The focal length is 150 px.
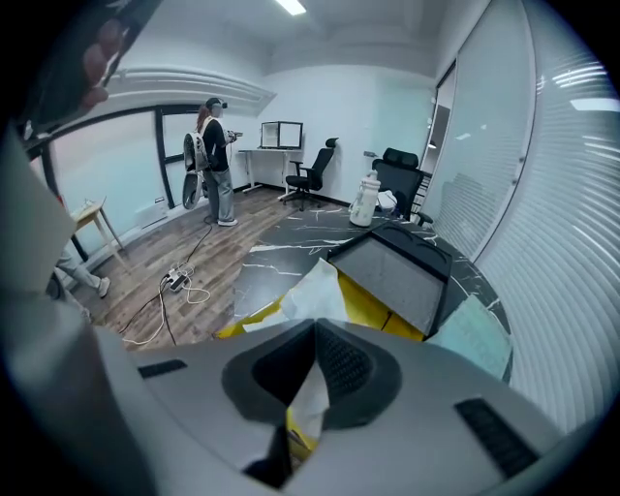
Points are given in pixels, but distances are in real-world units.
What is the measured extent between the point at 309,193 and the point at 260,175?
1302 mm

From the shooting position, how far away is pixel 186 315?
79.4 centimetres

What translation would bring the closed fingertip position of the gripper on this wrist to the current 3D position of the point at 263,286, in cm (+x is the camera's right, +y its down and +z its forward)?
(-9.3, 2.4, 16.7)

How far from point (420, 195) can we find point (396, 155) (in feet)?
4.285

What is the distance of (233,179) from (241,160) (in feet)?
1.449

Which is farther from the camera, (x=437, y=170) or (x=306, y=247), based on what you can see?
(x=437, y=170)

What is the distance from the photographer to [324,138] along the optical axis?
2154mm

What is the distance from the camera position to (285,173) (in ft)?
8.719

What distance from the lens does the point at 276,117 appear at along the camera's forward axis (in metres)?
2.272

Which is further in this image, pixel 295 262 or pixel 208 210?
pixel 208 210

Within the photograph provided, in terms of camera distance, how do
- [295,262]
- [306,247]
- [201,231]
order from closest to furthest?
[295,262]
[306,247]
[201,231]

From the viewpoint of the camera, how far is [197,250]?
4.370 feet

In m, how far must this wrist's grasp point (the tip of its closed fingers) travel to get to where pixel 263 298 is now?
0.174

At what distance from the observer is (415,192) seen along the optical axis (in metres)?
1.191

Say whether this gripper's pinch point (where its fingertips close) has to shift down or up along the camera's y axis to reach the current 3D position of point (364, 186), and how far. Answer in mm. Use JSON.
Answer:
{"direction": "up", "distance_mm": 250}

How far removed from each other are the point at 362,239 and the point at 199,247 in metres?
1.735

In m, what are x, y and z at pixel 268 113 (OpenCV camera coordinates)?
(-0.908, -2.702, 2.282)

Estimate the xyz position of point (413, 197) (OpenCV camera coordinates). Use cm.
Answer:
(95.5, -48.0, 120.6)

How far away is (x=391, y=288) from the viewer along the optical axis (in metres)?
0.217

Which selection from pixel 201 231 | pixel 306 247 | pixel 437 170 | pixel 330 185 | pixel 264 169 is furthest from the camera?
pixel 264 169

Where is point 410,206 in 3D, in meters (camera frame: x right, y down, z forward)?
(0.931, -0.389, 1.236)

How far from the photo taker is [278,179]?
115.14 inches

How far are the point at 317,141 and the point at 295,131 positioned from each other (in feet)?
1.351

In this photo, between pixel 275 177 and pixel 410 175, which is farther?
pixel 275 177

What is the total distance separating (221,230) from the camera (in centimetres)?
168.7

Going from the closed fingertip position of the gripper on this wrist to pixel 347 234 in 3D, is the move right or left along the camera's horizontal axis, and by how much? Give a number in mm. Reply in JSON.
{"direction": "right", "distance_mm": 114}

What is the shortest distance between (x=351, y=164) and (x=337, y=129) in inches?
24.73
